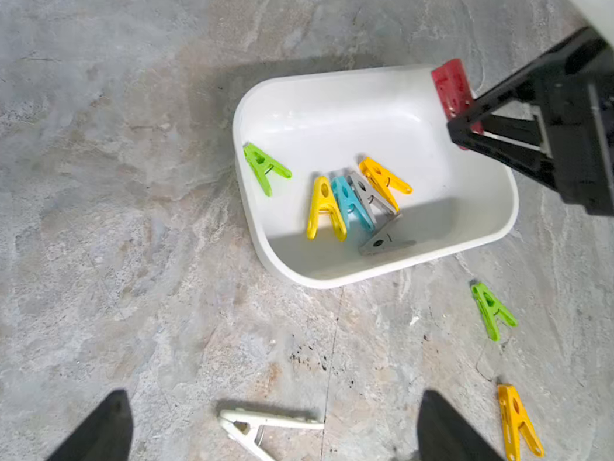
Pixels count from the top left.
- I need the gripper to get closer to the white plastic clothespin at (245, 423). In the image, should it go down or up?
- Down
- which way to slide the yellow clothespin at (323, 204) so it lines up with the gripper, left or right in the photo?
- Left
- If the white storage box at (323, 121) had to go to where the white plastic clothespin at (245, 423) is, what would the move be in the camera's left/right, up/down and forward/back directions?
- 7.1 centimeters left, 22.4 centimeters down, 10.2 centimeters back
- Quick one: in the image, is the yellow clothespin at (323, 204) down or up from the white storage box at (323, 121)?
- Down
